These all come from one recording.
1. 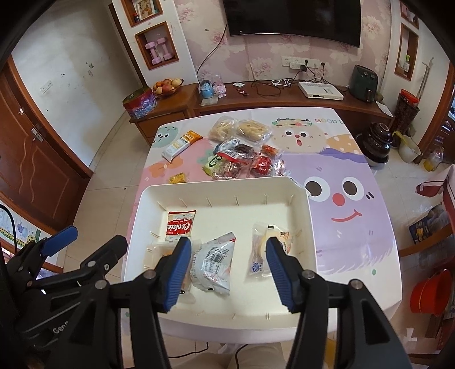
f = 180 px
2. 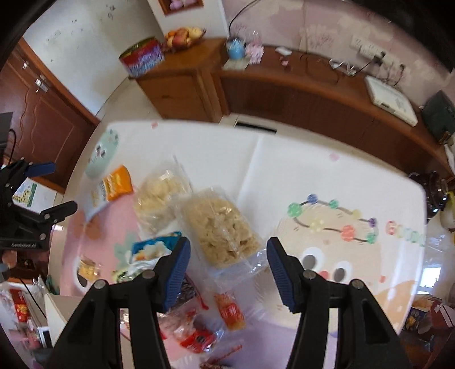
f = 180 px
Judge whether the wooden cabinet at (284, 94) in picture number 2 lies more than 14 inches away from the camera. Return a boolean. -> true
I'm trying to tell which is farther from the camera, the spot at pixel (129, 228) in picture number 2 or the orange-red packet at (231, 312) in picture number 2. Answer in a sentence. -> Comparing the spot at pixel (129, 228) in picture number 2 with the orange-red packet at (231, 312) in picture number 2, the object at greater depth is the spot at pixel (129, 228) in picture number 2.
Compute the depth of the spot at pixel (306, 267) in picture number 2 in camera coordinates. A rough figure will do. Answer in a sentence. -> From where the picture was taken, the spot at pixel (306, 267) in picture number 2 is about 7 inches away.
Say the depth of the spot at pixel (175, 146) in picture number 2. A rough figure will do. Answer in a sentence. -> The camera's distance to the spot at pixel (175, 146) in picture number 2 comes out to 10 inches.
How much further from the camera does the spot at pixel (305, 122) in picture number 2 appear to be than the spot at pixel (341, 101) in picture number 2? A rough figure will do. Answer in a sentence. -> The range offset of the spot at pixel (305, 122) in picture number 2 beyond the spot at pixel (341, 101) in picture number 2 is 11 inches.
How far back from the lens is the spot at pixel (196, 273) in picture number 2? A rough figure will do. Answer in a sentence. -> Seen from the camera, the spot at pixel (196, 273) in picture number 2 lies at a depth of 7 inches.
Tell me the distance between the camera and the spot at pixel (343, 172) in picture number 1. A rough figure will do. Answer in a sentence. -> From where the picture was taken, the spot at pixel (343, 172) in picture number 1 is about 14 inches away.
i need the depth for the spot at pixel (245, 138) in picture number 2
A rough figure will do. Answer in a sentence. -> The spot at pixel (245, 138) in picture number 2 sits 9 inches from the camera.
